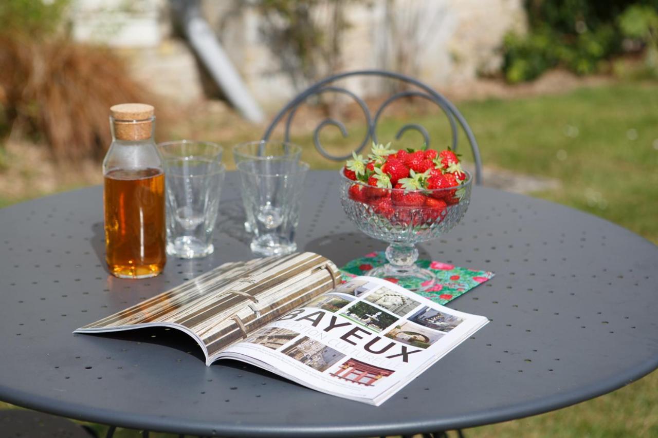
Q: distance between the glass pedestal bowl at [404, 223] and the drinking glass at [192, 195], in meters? 0.30 meters
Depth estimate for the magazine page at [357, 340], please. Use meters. 1.28 meters
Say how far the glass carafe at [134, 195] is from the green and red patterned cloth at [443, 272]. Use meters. 0.38 meters
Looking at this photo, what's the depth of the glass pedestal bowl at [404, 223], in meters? 1.39 meters
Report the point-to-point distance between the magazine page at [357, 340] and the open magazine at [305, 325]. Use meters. 0.06 meters
